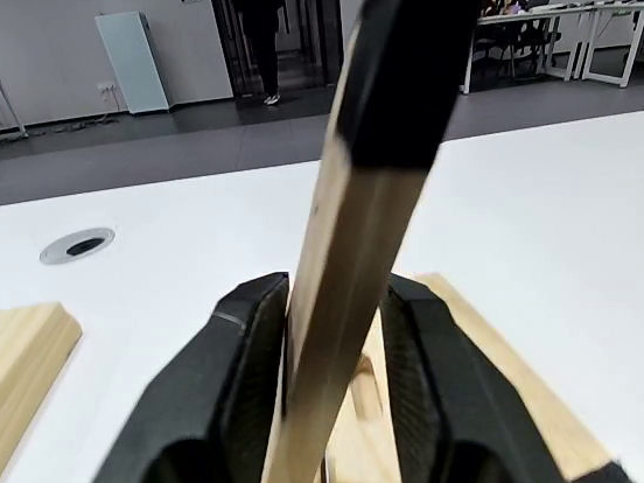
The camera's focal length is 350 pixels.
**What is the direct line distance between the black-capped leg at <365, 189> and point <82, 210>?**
Straight-line distance, the black-capped leg at <365, 189> to point <82, 210>: 42.3 cm.

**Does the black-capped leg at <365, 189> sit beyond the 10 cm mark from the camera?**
nope

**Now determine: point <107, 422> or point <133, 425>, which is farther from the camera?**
Of point <107, 422> and point <133, 425>, the camera is farther from point <107, 422>.

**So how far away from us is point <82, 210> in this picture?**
The estimated depth of point <82, 210> from the camera is 38.8 cm.

